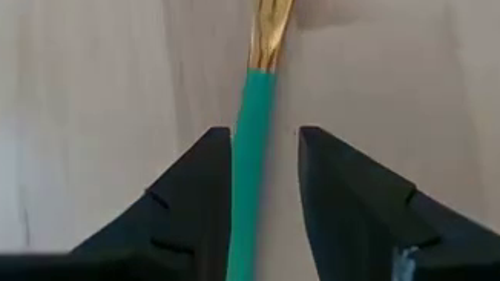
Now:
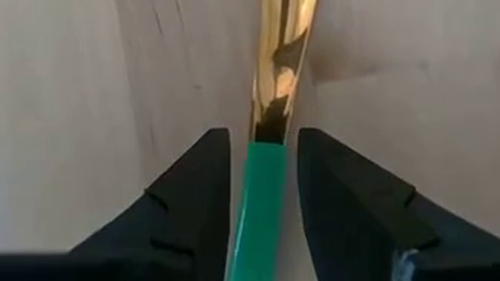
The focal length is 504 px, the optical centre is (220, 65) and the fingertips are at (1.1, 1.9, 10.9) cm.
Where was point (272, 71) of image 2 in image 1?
[268, 28]
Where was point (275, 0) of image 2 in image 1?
out of view
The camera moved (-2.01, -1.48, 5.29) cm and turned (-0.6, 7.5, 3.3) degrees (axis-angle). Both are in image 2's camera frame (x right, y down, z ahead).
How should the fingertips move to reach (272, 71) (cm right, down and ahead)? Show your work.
In image 1: (268, 28)
Lens distortion: small
Without the rotation = (268, 28) rotated by (0.6, -7.5, -3.3) degrees = (200, 22)
Shift in x = 200 - 272 = -72 px
Pixels from centre = 200 - 220 = -20 px
Depth = (focal length * move right - pixels from centre * move ahead) / shift = (504 * (-2.01) - (-20) * 5.29) / (-72) = (-1013.04 - (-105.8)) / (-72) = -907.24 / (-72) = 12.6 cm
Right of the camera = (x - centre x) * depth / focal length = (272 - 220) * 12.6 / 504 = 1.3 cm
Down from the camera = (y - centre y) * depth / focal length = (71 - 65) * 12.6 / 504 = 0.1 cm
Offset = (right, down, depth) - fingertips = (1.3, 0.1, 12.6) - (1.1, 1.9, 10.9) = (0.2, -1.8, 1.7) cm
Is that point where the fingertips would close? no
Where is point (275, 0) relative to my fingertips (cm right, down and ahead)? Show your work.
In image 1: out of view, so can't triangulate
Depth: about 12.5 cm
Right of the camera = (x - centre x) * depth / focal length = (275 - 220) * 12.5 / 504 = 1.4 cm
Down from the camera = (y - centre y) * depth / focal length = (0 - 65) * 12.5 / 504 = -1.6 cm
Offset = (right, down, depth) - fingertips = (1.4, -1.6, 12.5) - (1.1, 1.9, 10.9) = (0.3, -3.5, 1.6) cm
Is that point where the fingertips would close? no
